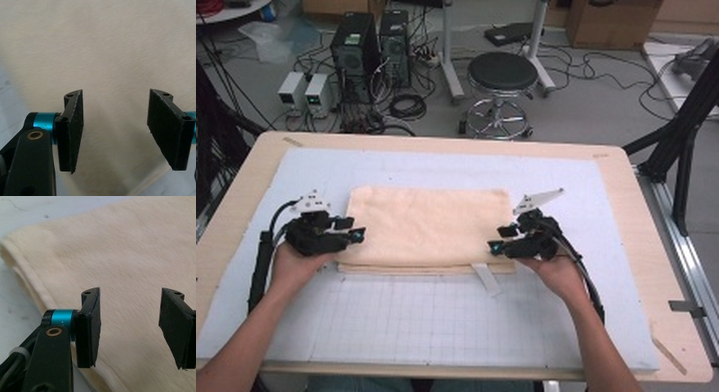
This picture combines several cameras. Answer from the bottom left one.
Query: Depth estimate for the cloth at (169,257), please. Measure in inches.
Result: roughly 7.3 inches
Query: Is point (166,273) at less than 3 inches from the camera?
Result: no
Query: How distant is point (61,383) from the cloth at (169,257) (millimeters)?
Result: roughly 174 millimeters
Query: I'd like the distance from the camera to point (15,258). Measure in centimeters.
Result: roughly 15.8 centimeters
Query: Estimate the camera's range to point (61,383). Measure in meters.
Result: roughly 0.048 meters
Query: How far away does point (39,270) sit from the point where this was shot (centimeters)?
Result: roughly 15.7 centimeters
